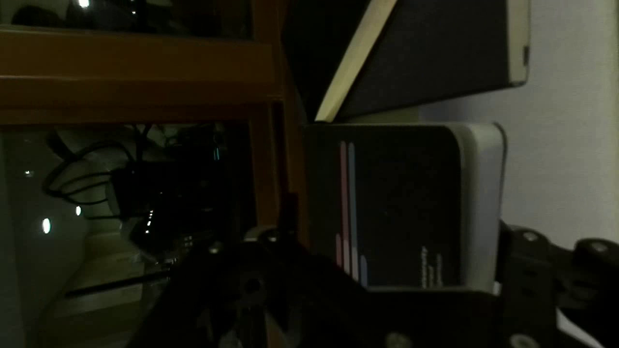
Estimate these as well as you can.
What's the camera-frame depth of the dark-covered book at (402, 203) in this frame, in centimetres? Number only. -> 17.3
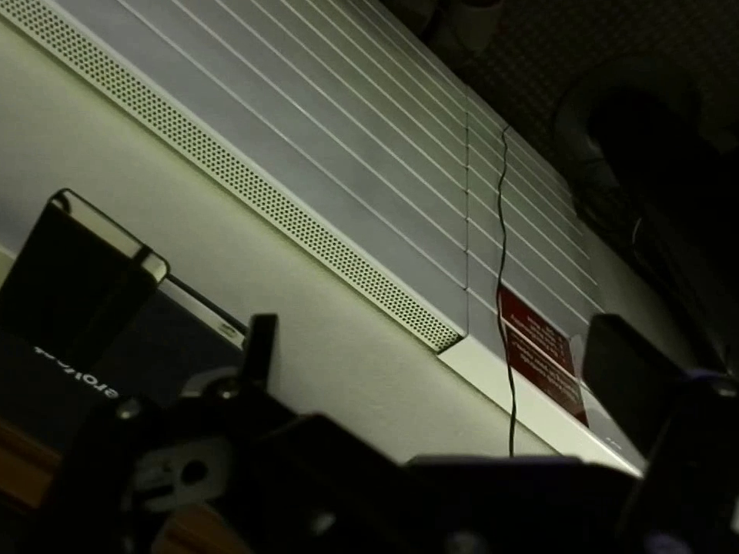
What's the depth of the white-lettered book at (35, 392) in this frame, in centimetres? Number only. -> 38.5
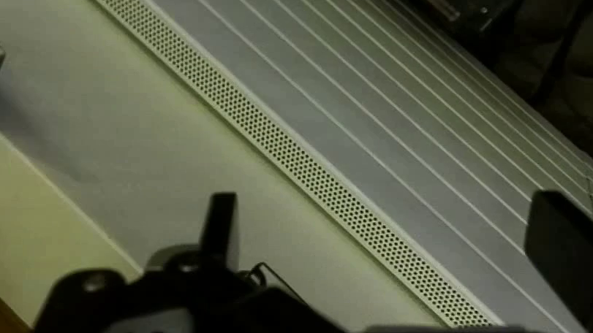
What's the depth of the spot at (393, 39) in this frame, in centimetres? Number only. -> 87.1
